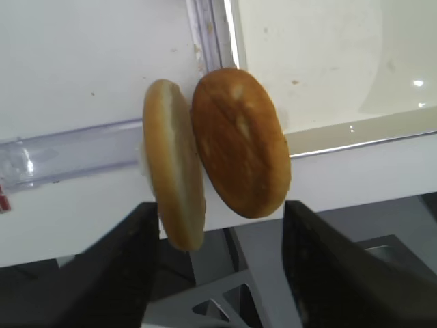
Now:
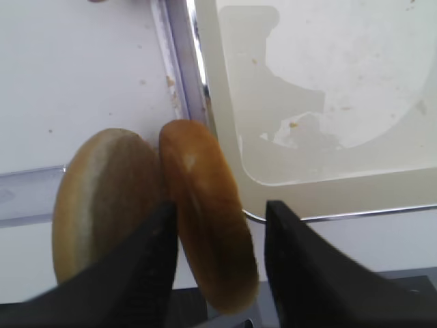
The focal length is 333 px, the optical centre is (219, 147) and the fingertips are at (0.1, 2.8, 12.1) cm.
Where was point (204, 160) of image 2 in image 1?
[249, 89]
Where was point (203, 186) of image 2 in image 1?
[252, 106]
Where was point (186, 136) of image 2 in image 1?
[230, 75]
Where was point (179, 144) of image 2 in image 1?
[226, 81]
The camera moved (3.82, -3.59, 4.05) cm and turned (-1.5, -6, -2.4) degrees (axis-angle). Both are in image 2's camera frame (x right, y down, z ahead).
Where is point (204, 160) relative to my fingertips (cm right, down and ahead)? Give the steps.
Same point in image 1: (249, 89)
Lens distortion: small
Without the rotation = (249, 89) rotated by (1.5, 6, 2.4) degrees = (288, 81)
Parallax in x = 288 - 204 = 84 px
Pixels from centre = 288 - 219 = 69 px
Depth = (focal length × move right - pixels from centre × move ahead) / parallax = (333 × 3.82 - 69 × 4.05) / 84 = (1272.06 - 279.45) / 84 = 992.61 / 84 = 11.8 cm
Right of the camera = (x - centre x) × depth / focal length = (204 - 219) × 11.8 / 333 = -0.5 cm
Down from the camera = (y - centre y) × depth / focal length = (160 - 147) × 11.8 / 333 = 0.5 cm
From the fingertips = (right, down, depth) - fingertips = (-0.5, 0.5, 11.8) - (0.1, 2.8, 12.1) = (-0.6, -2.3, -0.3) cm
Between the fingers? no
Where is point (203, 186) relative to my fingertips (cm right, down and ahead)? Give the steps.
Same point in image 1: (252, 106)
Lens distortion: small
Without the rotation = (252, 106) rotated by (1.5, 6, 2.4) degrees = (290, 99)
Parallax in x = 290 - 203 = 87 px
Pixels from centre = 290 - 219 = 71 px
Depth = (focal length × move right - pixels from centre × move ahead) / parallax = (333 × 3.82 - 71 × 4.05) / 87 = (1272.06 - 287.55) / 87 = 984.51 / 87 = 11.3 cm
Right of the camera = (x - centre x) × depth / focal length = (203 - 219) × 11.3 / 333 = -0.5 cm
Down from the camera = (y - centre y) × depth / focal length = (186 - 147) × 11.3 / 333 = 1.3 cm
From the fingertips = (right, down, depth) - fingertips = (-0.5, 1.3, 11.3) - (0.1, 2.8, 12.1) = (-0.6, -1.5, -0.8) cm
Between the fingers? maybe
